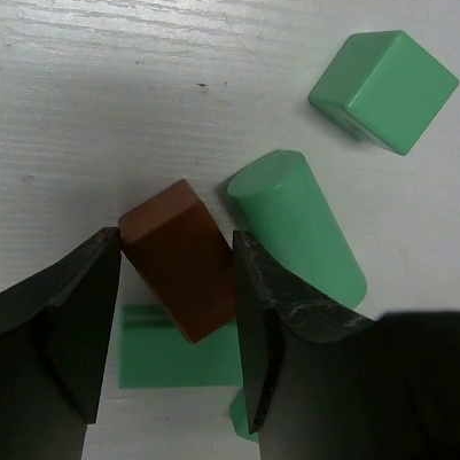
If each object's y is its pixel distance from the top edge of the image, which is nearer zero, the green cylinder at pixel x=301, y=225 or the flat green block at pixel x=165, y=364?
the green cylinder
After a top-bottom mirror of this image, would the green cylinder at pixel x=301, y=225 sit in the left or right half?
right
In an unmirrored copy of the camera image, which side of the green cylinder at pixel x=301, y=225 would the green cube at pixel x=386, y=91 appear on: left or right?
right
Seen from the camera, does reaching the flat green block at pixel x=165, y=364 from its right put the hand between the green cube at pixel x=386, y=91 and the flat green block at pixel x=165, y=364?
yes
